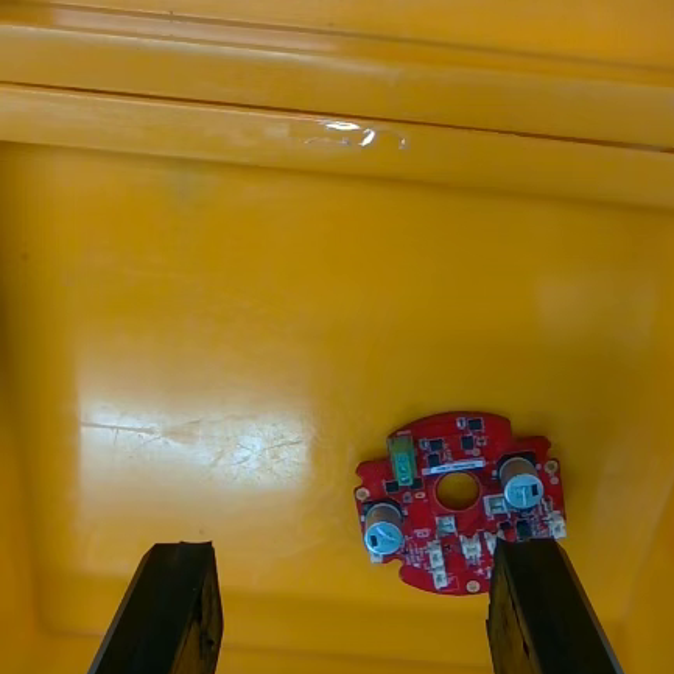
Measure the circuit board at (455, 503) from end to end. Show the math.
Actual size ≈ 9.1 cm
Edge pixels: (359, 517), (563, 488)
Size in the image = √((563 - 359)² + (517 - 488)²) = 206 px
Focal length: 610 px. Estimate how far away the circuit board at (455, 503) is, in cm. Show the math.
Distance from the camera = focal length × actual size / size in the image = 610 × 9.1 / 206 = 26.9 cm
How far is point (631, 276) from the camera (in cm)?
24.1
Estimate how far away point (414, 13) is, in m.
0.210
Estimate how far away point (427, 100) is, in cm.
15.8
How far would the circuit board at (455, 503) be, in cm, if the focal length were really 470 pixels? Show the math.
Distance from the camera = focal length × actual size / size in the image = 470 × 9.1 / 206 = 20.8 cm
